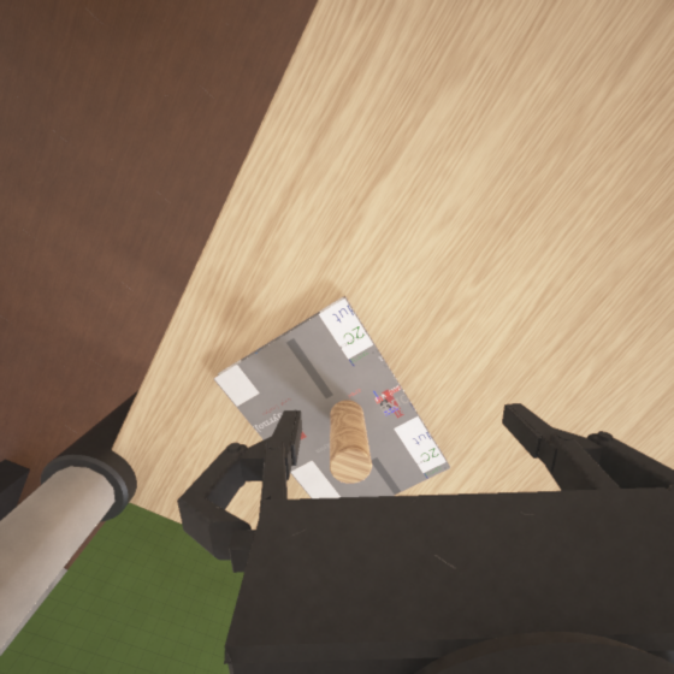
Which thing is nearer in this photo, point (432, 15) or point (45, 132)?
point (432, 15)

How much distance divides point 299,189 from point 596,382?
346 millimetres

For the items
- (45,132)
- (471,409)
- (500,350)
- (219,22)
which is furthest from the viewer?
(45,132)

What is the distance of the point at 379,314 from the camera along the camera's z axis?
0.989ft

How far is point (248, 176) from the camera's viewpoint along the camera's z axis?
26.3 centimetres

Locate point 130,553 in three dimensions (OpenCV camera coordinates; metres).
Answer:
(-0.376, 0.393, 0.583)

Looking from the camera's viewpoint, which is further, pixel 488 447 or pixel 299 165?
pixel 488 447

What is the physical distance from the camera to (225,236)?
0.912 feet

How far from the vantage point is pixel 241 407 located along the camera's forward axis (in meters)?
0.316

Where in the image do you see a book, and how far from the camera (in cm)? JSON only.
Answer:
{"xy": [324, 379], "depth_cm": 30.8}

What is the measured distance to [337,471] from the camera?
249mm

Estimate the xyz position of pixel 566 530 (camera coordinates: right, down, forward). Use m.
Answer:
(0.048, 0.040, 0.067)

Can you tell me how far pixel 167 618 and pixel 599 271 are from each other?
2.561ft

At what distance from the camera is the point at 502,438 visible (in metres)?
0.346

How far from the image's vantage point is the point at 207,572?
62.4cm

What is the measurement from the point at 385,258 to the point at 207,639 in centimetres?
68.3

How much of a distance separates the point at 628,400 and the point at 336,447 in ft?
1.035

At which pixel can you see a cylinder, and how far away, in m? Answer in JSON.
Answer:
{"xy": [348, 443], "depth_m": 0.250}

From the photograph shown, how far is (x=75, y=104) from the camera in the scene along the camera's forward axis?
2.707 ft
